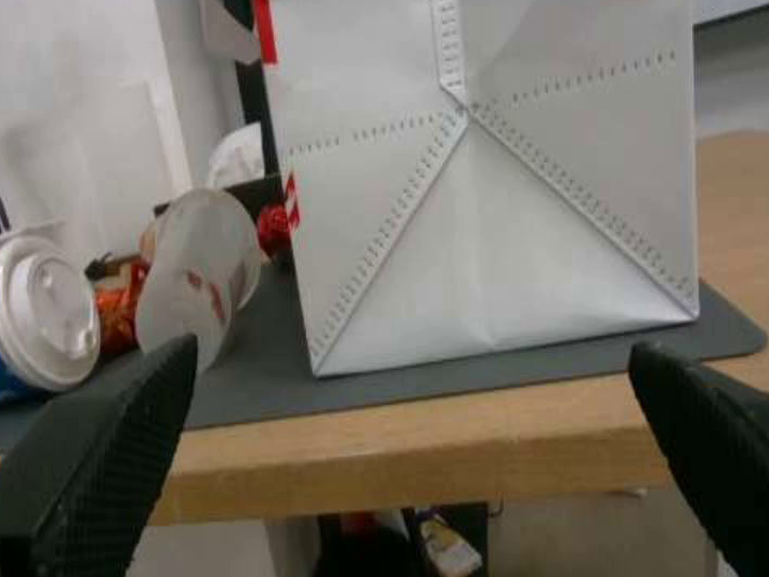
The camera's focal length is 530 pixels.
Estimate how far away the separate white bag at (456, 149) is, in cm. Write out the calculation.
Real size ≈ 18.9 cm
Edge pixels: (280, 156), (693, 140)
Apparent size = √((693 - 280)² + (156 - 140)²) = 413 px
Distance = focal length · real size / apparent size = 530 · 18.9 / 413 = 24.3 cm
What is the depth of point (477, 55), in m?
0.241
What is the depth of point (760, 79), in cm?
248.7
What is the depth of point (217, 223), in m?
0.400
